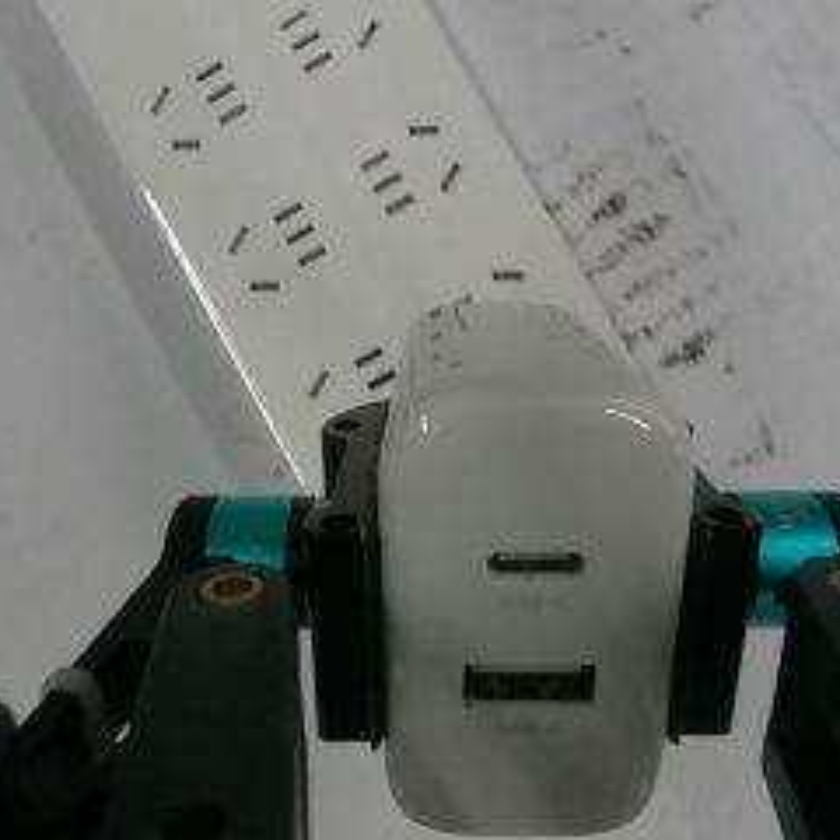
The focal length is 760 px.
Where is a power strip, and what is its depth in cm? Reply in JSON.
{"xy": [309, 141], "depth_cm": 19.1}
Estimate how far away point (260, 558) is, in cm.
8.3
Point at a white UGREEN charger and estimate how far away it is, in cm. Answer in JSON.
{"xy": [537, 463], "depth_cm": 7.2}
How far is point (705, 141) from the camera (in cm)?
21.1
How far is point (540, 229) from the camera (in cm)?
18.6
